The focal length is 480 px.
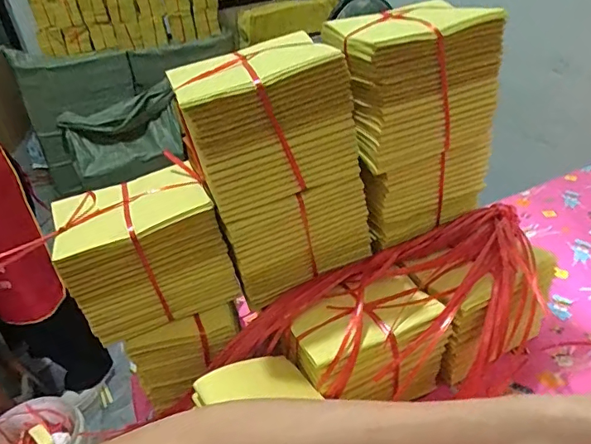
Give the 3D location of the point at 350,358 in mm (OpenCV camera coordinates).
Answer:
(56, 139, 495)

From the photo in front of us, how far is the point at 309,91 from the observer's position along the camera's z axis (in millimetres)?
469

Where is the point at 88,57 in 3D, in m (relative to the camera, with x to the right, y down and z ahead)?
(-1.026, -0.813, 2.399)

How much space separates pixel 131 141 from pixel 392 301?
2.10m

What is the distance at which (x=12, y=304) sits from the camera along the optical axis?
140.2cm

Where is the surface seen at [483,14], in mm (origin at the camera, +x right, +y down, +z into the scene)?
(191, -210, 491)

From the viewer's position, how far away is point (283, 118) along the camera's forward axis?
1.553 feet

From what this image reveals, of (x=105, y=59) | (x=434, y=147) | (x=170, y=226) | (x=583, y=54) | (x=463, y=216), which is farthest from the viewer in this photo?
(x=105, y=59)

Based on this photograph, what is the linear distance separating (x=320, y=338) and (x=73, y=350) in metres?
1.67

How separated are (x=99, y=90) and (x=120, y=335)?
207.6cm

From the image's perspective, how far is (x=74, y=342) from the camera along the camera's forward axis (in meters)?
1.86

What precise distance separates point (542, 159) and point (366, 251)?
71.5 cm

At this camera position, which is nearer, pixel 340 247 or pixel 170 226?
pixel 170 226

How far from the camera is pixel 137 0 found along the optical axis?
2.03 metres

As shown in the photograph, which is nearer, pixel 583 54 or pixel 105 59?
pixel 583 54

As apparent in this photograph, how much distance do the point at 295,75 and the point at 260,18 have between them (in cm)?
191.6

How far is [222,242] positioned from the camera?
51.9 cm

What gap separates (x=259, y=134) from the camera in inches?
18.64

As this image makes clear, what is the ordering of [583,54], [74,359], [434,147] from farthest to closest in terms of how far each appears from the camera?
1. [74,359]
2. [583,54]
3. [434,147]

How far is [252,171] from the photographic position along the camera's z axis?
1.609ft

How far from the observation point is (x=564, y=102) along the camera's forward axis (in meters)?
1.05

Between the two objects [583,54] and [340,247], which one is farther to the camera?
[583,54]

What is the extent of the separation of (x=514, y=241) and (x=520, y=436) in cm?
36.8
